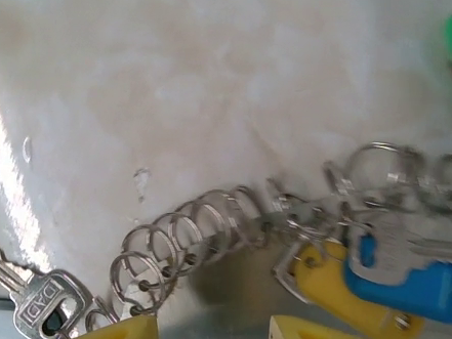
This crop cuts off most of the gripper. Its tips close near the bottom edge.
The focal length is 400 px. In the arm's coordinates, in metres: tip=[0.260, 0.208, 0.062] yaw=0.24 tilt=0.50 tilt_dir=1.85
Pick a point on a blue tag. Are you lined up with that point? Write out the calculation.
Blue tag: at (441, 292)
Where the gripper would land: (216, 289)
Error right in the image ~ 0.076 m
Error up in the image ~ 0.001 m
Image right, in the arm's axes = (cos(yaw), sin(yaw)) = (cos(0.24), sin(0.24)) = (0.971, 0.238)
Image up, in the arm's axes = (-sin(yaw), cos(yaw)) = (-0.238, 0.971)
Move = error right * image right + error up * image up = 0.076 * (0.971, 0.238) + 0.001 * (-0.238, 0.971) = (0.074, 0.019) m
Goal = tip + move = (0.260, 0.208) + (0.074, 0.019) = (0.334, 0.227) m
Distance to move = sqrt(0.074**2 + 0.019**2) = 0.076 m
Lined up (within 0.02 m)? 0.076 >= 0.02, so no
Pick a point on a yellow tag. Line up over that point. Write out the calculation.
Yellow tag: at (320, 279)
Where the gripper would land: (216, 289)
Error right in the image ~ 0.036 m
Error up in the image ~ 0.005 m
Image right, in the arm's axes = (cos(yaw), sin(yaw)) = (cos(0.24), sin(0.24)) = (0.971, 0.238)
Image up, in the arm's axes = (-sin(yaw), cos(yaw)) = (-0.238, 0.971)
Move = error right * image right + error up * image up = 0.036 * (0.971, 0.238) + 0.005 * (-0.238, 0.971) = (0.034, 0.013) m
Goal = tip + move = (0.260, 0.208) + (0.034, 0.013) = (0.294, 0.221) m
Distance to move = sqrt(0.034**2 + 0.013**2) = 0.036 m
Lined up before moving (within 0.02 m)? 0.036 >= 0.02, so no
